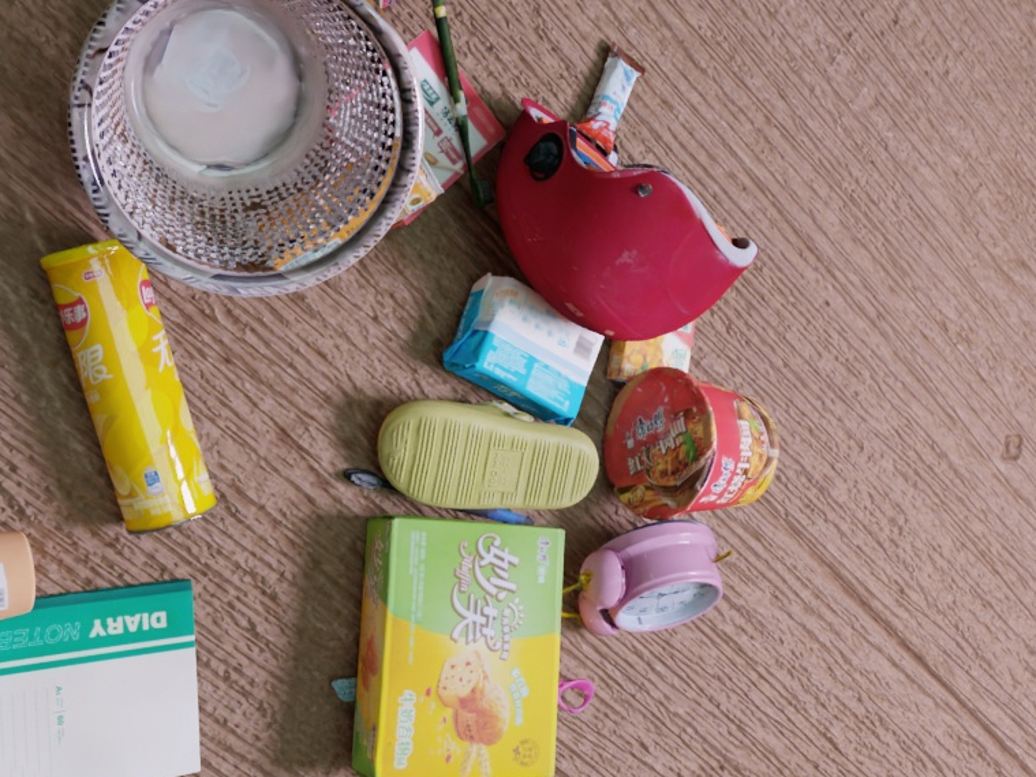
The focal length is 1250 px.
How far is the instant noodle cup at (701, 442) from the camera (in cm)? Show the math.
Edge pixels: (601, 442), (778, 442)
True size ≈ 16.2 cm
Size in the image = 778 − 601 = 177 px
Depth = focal length × true size / size in the image = 1250 × 16.2 / 177 = 114.4 cm
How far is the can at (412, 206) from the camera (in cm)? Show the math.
Edge pixels: (277, 270), (429, 162)
True size ≈ 14.7 cm
Size in the image = √((429 − 277)² + (270 − 162)²) = 186 px
Depth = focal length × true size / size in the image = 1250 × 14.7 / 186 = 98.8 cm
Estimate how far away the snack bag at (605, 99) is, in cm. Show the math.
Edge pixels: (629, 58), (594, 142)
True size ≈ 8.5 cm
Size in the image = √((629 − 594)² + (142 − 58)²) = 91 px
Depth = focal length × true size / size in the image = 1250 × 8.5 / 91 = 116.8 cm
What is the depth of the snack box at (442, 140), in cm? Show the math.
Edge pixels: (423, 32), (410, 224)
True size ≈ 16.2 cm
Size in the image = √((423 − 410)² + (224 − 32)²) = 192 px
Depth = focal length × true size / size in the image = 1250 × 16.2 / 192 = 105.5 cm
